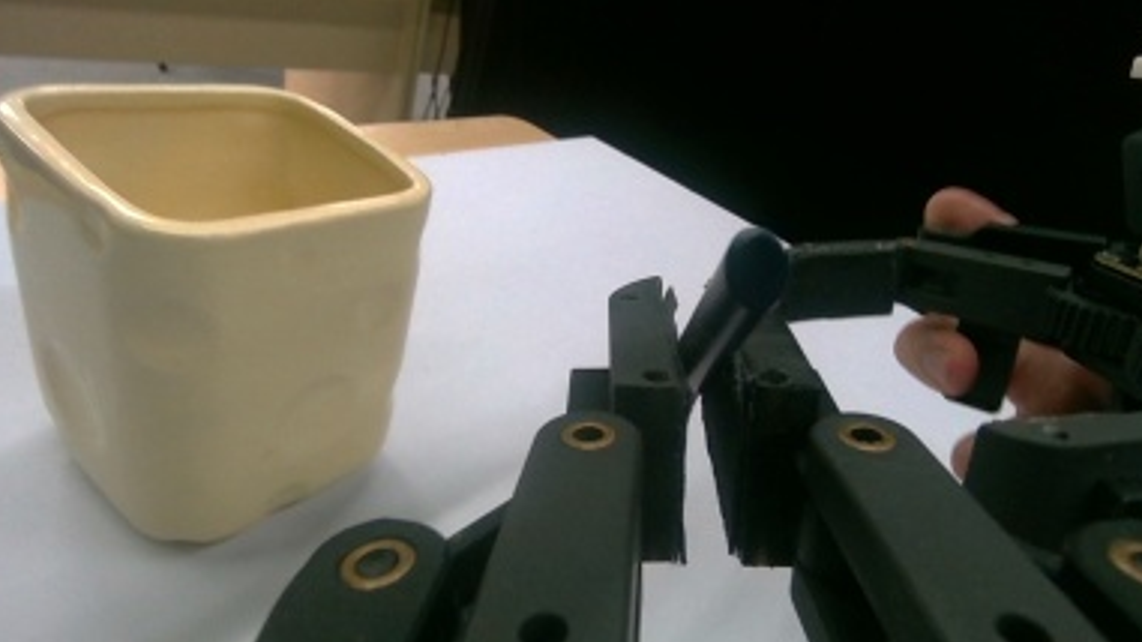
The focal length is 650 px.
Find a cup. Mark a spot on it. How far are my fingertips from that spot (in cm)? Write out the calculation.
Where the fingertips would meet: pixel (678, 341), depth ~ 11.2 cm
Cup: pixel (256, 412), depth ~ 17.5 cm
Forward = object depth - fingertip depth = 17.5 - 11.2 = 6.3 cm
Right of the fingertips ~ -10.8 cm
Down from the fingertips ~ 2.0 cm
Distance = sqrt(forward**2 + right**2 + down**2) = sqrt(6.3**2 + (-10.8)**2 + 2.0**2) = 12.7 cm
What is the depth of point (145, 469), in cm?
17.3
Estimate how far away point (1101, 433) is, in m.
0.11
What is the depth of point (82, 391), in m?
0.17
